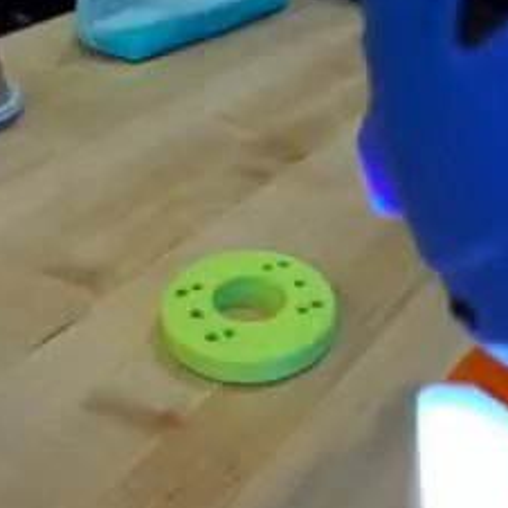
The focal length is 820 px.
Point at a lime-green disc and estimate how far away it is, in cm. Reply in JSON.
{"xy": [246, 304], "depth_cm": 43.4}
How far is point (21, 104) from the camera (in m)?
0.601
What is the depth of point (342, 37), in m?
0.758
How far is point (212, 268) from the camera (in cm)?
43.2
